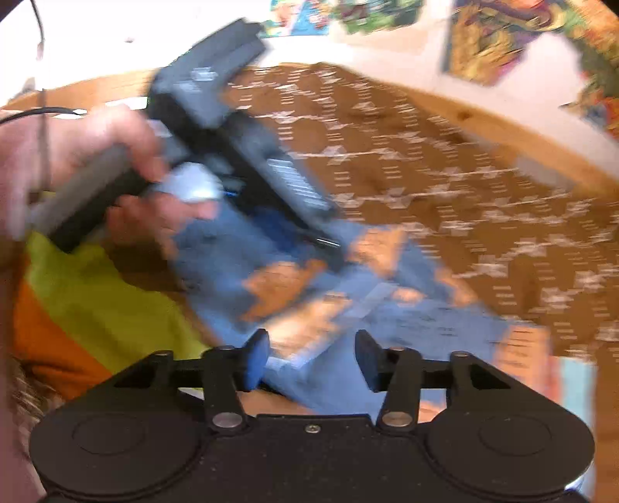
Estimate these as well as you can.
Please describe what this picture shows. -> A hand holds a black device over blue and orange fabric lying on a brown patterned covering, with a black gripper in the foreground and colourful pictures on the wall behind.
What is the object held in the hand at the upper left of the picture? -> A black hand-held device
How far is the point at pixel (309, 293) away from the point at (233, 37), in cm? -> About 20.3 cm apart.
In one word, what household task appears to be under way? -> Laundry
